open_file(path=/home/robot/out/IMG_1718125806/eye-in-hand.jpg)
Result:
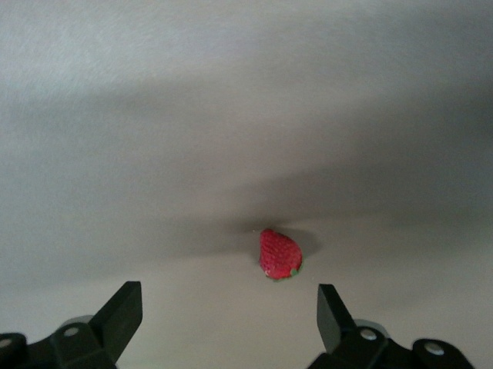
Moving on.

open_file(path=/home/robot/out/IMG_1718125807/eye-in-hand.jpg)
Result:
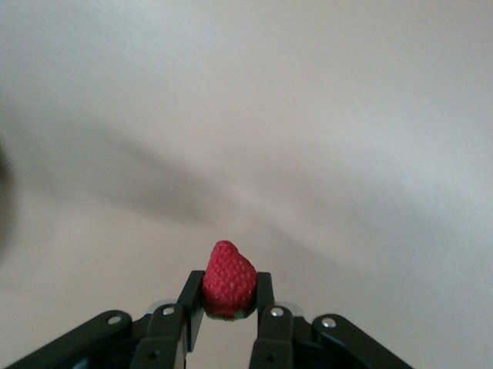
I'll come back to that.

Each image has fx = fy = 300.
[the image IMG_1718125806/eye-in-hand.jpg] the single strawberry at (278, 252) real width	1.2 inches
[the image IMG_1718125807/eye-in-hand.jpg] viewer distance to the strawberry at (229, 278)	5.5 inches
